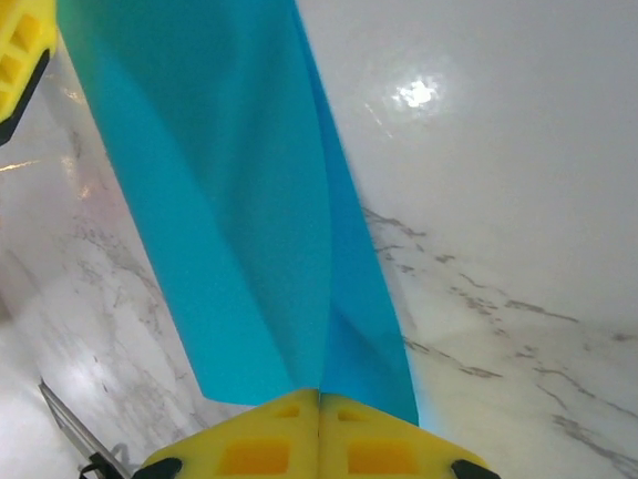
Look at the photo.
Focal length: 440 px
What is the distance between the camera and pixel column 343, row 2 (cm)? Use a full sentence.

Looking through the camera, pixel column 343, row 2 is about 6.7 cm away.

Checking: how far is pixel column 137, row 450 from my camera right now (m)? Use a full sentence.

Pixel column 137, row 450 lies at roughly 0.316 m from the camera.

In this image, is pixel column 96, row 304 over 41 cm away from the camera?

No.

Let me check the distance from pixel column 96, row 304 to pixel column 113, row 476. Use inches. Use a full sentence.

As the crow flies, pixel column 96, row 304 to pixel column 113, row 476 is 12.2 in.

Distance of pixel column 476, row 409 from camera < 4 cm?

No.

